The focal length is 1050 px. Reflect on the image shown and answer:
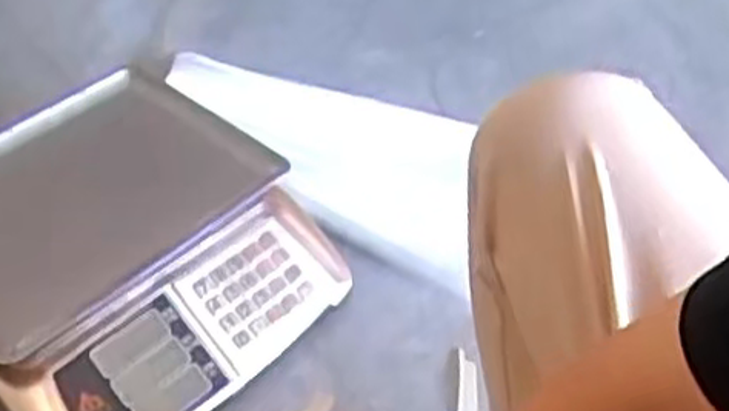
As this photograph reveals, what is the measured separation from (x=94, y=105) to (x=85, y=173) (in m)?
0.068

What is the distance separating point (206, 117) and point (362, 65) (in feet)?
1.261

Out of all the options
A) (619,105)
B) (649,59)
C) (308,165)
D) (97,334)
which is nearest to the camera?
(619,105)

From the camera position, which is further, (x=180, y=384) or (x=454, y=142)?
(x=454, y=142)

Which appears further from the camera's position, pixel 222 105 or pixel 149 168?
pixel 222 105

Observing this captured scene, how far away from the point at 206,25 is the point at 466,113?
40.5cm

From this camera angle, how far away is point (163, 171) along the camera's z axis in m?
1.070

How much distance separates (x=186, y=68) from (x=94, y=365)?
489 millimetres

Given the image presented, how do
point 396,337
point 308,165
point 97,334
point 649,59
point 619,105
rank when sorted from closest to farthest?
1. point 619,105
2. point 97,334
3. point 396,337
4. point 308,165
5. point 649,59

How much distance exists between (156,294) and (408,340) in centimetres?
24.7

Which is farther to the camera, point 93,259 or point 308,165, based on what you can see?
point 308,165

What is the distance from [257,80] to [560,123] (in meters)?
0.765

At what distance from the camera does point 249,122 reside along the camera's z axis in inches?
48.36

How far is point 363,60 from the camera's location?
56.09 inches

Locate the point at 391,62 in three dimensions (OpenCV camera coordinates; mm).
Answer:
(36, -194, 1416)

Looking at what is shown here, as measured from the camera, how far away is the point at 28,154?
97.5 centimetres

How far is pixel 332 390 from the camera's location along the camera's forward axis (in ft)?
3.146

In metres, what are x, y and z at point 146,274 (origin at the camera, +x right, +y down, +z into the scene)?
(-0.195, 0.062, 0.936)

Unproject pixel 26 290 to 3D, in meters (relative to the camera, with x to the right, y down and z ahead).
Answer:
(-0.325, 0.081, 1.001)

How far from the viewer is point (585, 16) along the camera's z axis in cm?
139.5

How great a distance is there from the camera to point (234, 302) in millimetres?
957

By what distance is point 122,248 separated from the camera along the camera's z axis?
106.1 cm

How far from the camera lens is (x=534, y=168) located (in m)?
0.557
